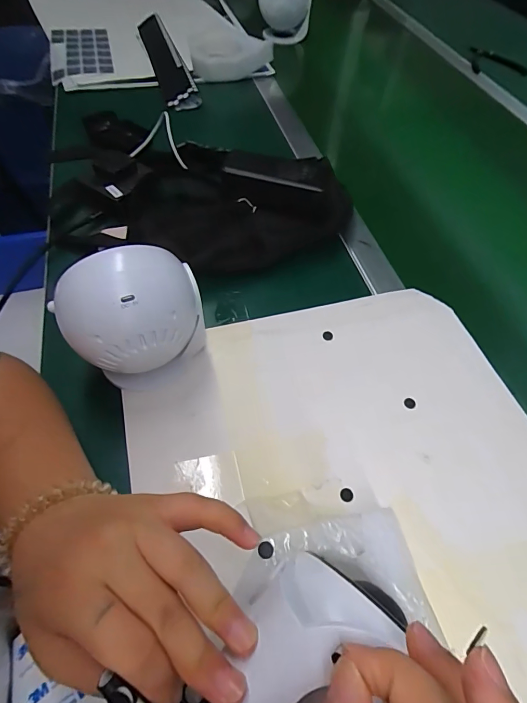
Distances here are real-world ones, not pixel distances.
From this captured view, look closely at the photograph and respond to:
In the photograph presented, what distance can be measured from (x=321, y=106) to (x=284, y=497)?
0.973m

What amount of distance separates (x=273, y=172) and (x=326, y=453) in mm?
336

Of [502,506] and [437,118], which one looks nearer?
[502,506]

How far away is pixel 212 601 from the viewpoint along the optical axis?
173 millimetres

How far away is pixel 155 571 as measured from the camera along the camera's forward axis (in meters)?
0.175

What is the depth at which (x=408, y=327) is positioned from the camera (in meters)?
0.415

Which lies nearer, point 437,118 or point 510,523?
point 510,523

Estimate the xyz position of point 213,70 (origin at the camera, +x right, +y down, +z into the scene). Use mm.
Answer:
(-91, -512, 732)

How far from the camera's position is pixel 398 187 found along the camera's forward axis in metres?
1.519

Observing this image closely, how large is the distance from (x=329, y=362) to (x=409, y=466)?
0.390 ft

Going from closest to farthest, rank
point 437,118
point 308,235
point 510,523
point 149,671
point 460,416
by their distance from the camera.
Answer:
point 149,671 → point 510,523 → point 460,416 → point 308,235 → point 437,118

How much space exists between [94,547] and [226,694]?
0.259 feet

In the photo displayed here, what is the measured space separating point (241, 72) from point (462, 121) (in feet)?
2.811

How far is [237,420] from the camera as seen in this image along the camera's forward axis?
0.357m

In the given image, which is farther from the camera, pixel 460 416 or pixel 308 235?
pixel 308 235

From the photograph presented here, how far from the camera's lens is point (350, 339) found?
16.16 inches

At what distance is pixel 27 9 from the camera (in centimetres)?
92.8

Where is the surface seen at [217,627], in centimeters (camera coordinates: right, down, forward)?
(-1.9, 11.6, 16.9)

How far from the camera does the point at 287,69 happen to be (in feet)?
2.817

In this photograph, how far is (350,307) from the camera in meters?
0.433

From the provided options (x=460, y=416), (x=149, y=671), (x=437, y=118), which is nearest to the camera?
(x=149, y=671)

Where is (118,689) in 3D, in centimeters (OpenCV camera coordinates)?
(-5.4, 12.6, 15.0)

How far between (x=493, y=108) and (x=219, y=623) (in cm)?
146.3
